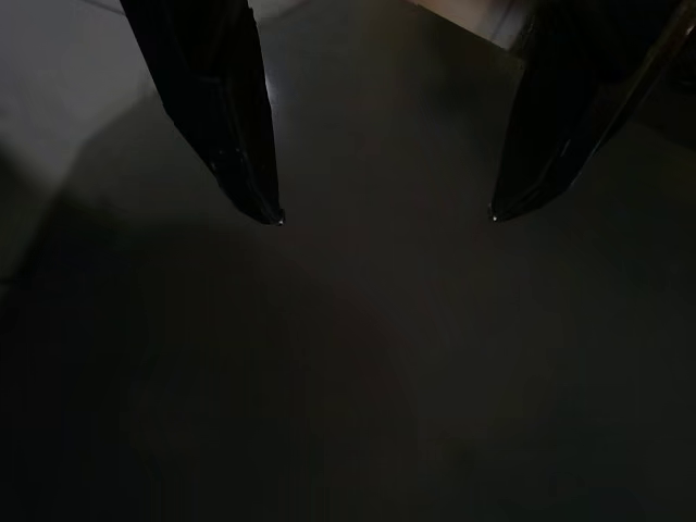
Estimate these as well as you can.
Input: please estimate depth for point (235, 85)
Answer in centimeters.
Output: About 7.3 cm.
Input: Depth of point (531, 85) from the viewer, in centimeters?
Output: About 8.8 cm.
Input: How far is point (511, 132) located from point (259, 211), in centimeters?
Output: About 6.2 cm.
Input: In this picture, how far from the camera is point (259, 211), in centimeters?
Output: About 10.2 cm.
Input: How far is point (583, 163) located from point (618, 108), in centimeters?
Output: About 1.4 cm.
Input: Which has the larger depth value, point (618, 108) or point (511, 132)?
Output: Point (511, 132).
